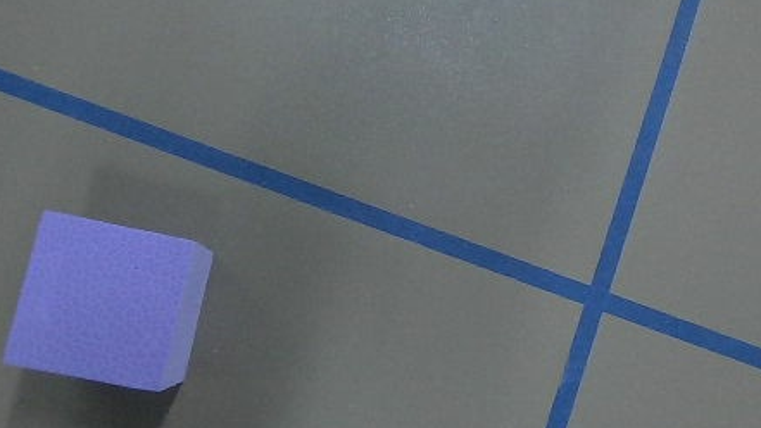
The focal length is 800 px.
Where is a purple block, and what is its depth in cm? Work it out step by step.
Position in the image: (114, 294)
Endpoints: (92, 378), (124, 228)
Size in the image = √((124 - 92)² + (378 - 228)²) = 153 px
Real size ≈ 5.9 cm
Depth = focal length × real size / size in the image = 800 × 5.9 / 153 = 30.8 cm
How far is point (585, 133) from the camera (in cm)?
40.8
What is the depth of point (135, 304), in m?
0.313
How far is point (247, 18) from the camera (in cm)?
39.5
